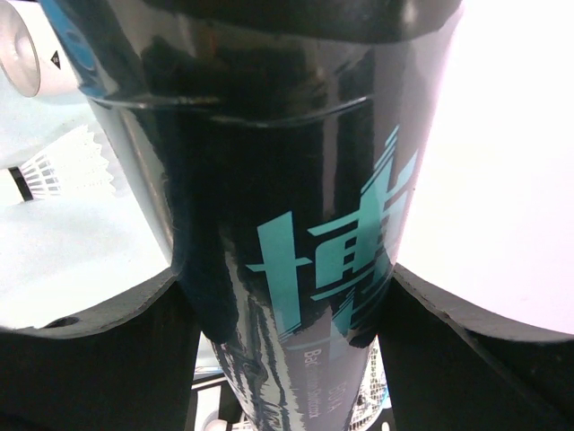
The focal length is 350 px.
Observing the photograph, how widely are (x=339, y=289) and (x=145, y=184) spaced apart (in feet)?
0.165

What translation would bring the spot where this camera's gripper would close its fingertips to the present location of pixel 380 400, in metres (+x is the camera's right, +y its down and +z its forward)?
(0.151, 0.287, 0.432)

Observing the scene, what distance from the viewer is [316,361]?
106 millimetres

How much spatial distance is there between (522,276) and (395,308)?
58.1cm

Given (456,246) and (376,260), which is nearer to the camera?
(376,260)

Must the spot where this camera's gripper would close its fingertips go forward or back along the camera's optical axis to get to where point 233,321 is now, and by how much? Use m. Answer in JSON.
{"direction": "back", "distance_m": 0.056}

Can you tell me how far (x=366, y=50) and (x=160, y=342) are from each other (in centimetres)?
8.1

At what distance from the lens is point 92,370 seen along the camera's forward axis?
0.194 ft

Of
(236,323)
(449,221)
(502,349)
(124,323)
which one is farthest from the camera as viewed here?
(449,221)

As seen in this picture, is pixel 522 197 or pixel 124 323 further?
pixel 522 197

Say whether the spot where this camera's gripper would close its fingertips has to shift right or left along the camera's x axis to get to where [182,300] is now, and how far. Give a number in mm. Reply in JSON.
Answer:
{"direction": "left", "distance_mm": 31}

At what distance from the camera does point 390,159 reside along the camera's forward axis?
6.8 cm

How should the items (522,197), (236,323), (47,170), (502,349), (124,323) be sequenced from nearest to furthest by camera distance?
(502,349) → (124,323) → (236,323) → (47,170) → (522,197)

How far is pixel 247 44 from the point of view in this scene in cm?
5.0

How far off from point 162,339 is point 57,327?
2.6 centimetres

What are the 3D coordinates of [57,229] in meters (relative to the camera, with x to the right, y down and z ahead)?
(-0.192, 0.010, 0.287)

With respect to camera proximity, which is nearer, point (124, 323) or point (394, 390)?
point (124, 323)

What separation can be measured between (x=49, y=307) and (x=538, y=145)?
604 mm

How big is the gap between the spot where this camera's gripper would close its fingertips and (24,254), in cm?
23.6

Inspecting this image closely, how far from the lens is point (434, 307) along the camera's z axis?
0.084 meters

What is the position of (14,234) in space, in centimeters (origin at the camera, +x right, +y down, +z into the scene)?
(-21.1, 1.3, 26.4)

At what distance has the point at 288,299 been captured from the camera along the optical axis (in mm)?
85

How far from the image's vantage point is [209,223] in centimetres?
7.0

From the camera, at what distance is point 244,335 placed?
3.81 inches

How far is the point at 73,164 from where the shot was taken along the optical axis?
0.266 m

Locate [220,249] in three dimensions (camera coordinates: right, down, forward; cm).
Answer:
(-1.5, 0.7, 7.4)

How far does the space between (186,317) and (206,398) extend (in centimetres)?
28.3
